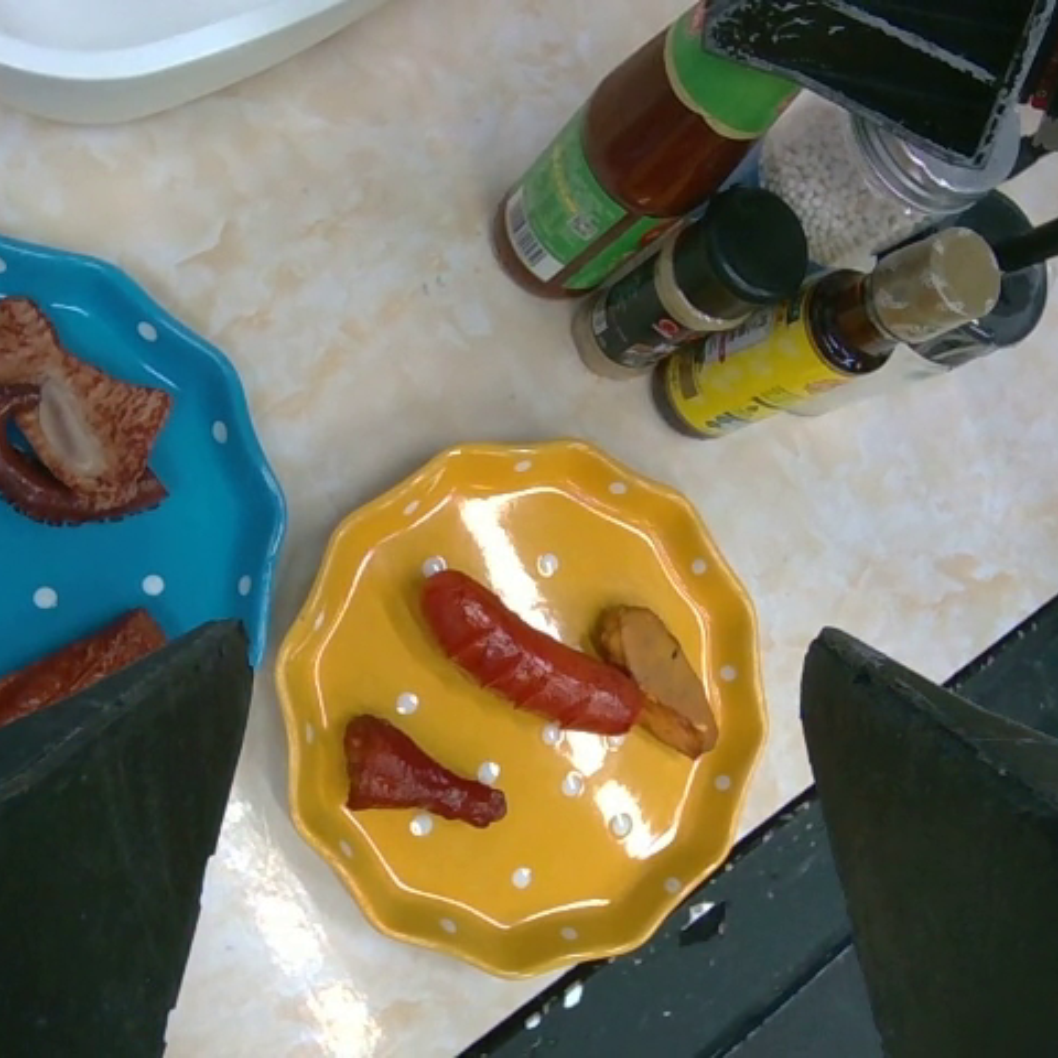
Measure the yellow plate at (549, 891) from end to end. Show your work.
Physical span ≈ 19.2 cm
Edge pixels: (495, 447), (549, 969)
Span in pixels = √((549 − 495)² + (969 − 447)²) = 525 px
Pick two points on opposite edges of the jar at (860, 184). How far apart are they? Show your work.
Physical span ≈ 7.2 cm
Edge pixels: (761, 179), (986, 192)
Span in pixels = √((986 − 761)² + (192 − 179)²) = 225 px
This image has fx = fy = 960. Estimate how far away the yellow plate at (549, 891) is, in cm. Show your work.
Distance = focal length × physical span / span in pixels = 960 × 19.2 / 525 = 35.1 cm
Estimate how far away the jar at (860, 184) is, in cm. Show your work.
Distance = focal length × physical span / span in pixels = 960 × 7.2 / 225 = 30.7 cm
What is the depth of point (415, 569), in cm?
35.6
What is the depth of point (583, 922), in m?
0.36
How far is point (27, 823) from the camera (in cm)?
8.4
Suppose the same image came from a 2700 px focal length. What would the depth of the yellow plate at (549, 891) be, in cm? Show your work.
Distance = focal length × physical span / span in pixels = 2700 × 19.2 / 525 = 98.7 cm
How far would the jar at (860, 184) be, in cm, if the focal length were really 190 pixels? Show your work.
Distance = focal length × physical span / span in pixels = 190 × 7.2 / 225 = 6.1 cm
